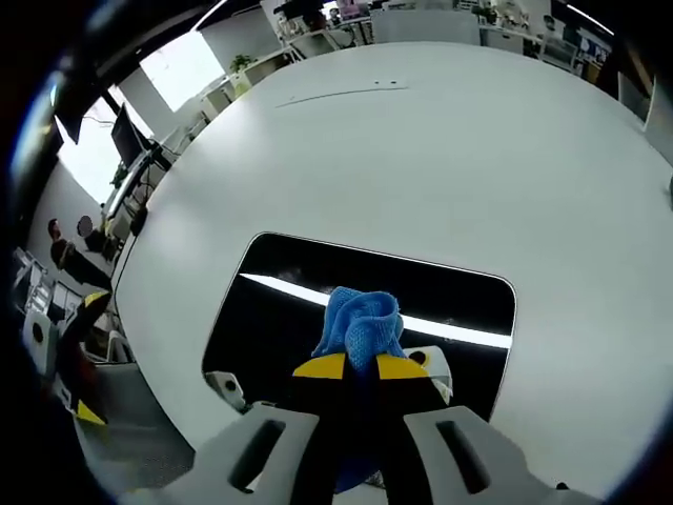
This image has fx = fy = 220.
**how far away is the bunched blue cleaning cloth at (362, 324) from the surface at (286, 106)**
0.484 meters

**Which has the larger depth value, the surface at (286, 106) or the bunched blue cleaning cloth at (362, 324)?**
the surface at (286, 106)

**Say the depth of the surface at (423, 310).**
0.131 meters

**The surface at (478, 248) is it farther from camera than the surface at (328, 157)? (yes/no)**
no

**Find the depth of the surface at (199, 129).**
3.226 meters

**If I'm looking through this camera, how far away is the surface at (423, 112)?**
0.244 meters

